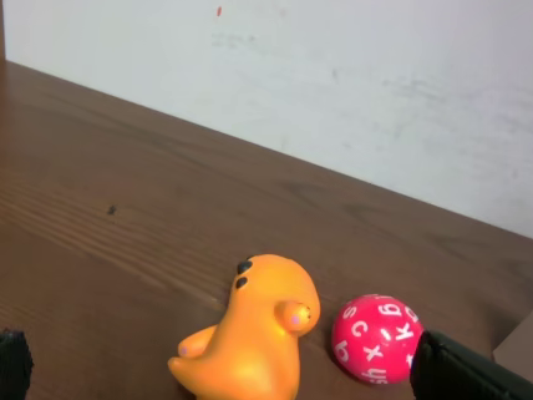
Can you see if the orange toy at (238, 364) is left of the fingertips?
Nope

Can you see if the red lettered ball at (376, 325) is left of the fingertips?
Nope

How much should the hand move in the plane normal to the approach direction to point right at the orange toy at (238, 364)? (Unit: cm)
right 1.3, down 10.1

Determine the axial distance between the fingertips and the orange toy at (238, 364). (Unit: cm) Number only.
9.1

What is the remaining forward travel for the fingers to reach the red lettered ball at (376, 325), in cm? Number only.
14.8

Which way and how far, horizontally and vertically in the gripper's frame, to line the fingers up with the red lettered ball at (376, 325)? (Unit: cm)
right 11.4, down 12.5

